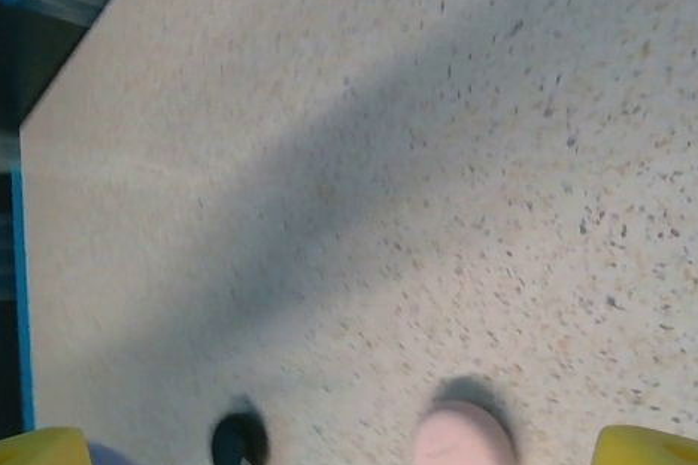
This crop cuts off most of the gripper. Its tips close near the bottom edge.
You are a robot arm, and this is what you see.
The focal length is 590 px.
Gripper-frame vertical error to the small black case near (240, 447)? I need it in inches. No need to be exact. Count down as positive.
8
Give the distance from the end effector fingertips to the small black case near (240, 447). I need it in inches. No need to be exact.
12
